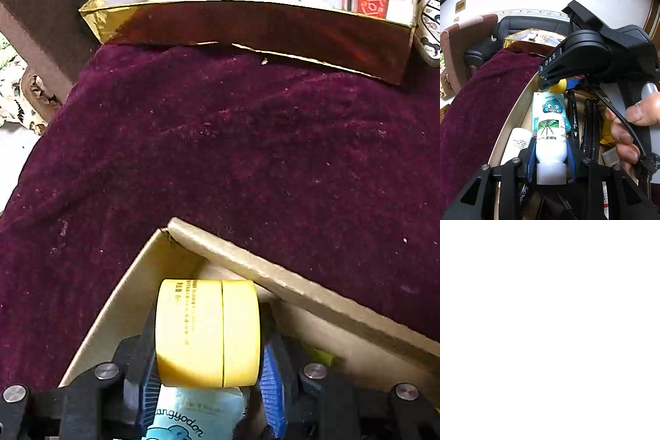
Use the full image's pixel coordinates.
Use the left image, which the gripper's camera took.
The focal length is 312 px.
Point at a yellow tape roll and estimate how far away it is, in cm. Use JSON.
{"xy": [206, 333], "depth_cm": 9.0}
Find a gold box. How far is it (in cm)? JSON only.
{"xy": [254, 32], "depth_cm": 15.1}
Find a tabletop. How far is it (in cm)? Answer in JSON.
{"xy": [324, 146], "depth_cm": 14.0}
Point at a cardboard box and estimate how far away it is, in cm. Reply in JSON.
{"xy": [350, 303], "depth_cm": 8.4}
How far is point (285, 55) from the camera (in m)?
0.156
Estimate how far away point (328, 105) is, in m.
0.144
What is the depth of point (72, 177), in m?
0.182
